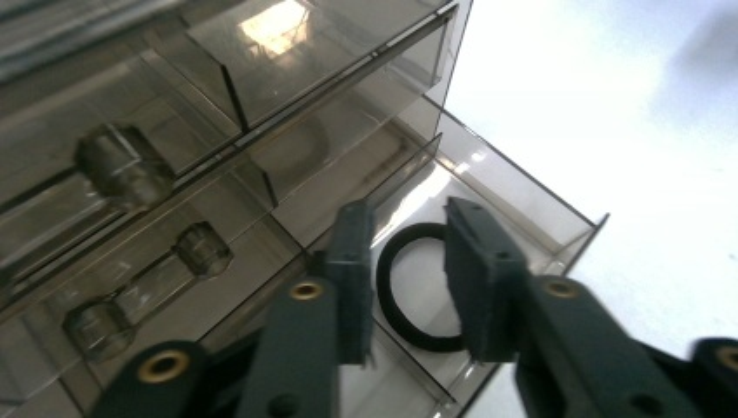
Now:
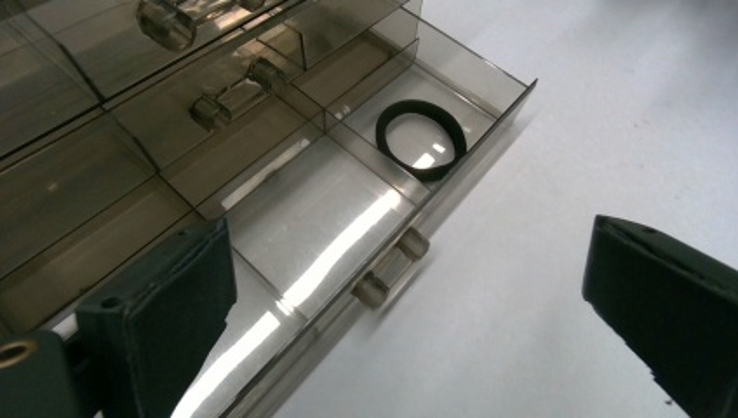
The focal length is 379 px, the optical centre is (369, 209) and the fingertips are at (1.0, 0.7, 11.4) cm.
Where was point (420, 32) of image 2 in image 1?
[442, 125]
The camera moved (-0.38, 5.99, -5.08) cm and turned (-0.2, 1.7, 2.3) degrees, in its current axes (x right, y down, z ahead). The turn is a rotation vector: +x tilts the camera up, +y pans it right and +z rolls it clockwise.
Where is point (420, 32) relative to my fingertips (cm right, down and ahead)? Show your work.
Match in image 1: (442, 125)
Lens distortion: small
Corrected for the turn = (442, 125) rotated by (0.2, -1.7, -2.3) degrees = (427, 121)
Disparity in y = 121 − 32 = 89 px
Pixels from centre = 121 − 209 = -88 px
Depth = (focal length × move down − pixels from centre × move ahead) / disparity = (379 × 5.99 − (-88) × (-5.08)) / 89 = (2270.21 − 447.04) / 89 = 1823.17 / 89 = 20.5 cm
Right of the camera = (x − centre x) × depth / focal length = (420 − 369) × 20.5 / 379 = 2.8 cm
Down from the camera = (y − centre y) × depth / focal length = (32 − 209) × 20.5 / 379 = -9.6 cm
Offset = (right, down, depth) − fingertips = (2.8, -9.6, 20.5) − (1.0, 0.7, 11.4) = (1.8, -10.3, 9.1) cm
Between the fingers? no
